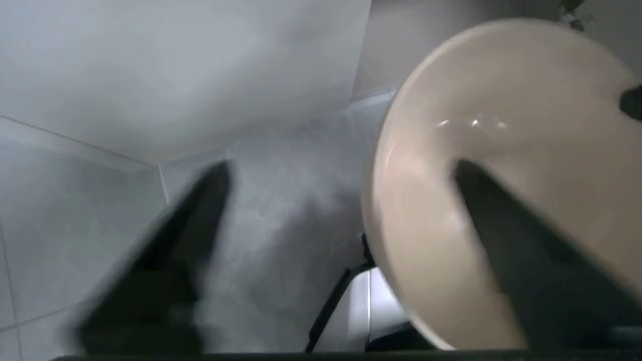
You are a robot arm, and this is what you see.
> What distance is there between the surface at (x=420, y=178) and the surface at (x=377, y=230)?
~5.1 cm.
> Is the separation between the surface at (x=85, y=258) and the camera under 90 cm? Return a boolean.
True
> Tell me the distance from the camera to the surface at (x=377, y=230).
~13.5 cm.
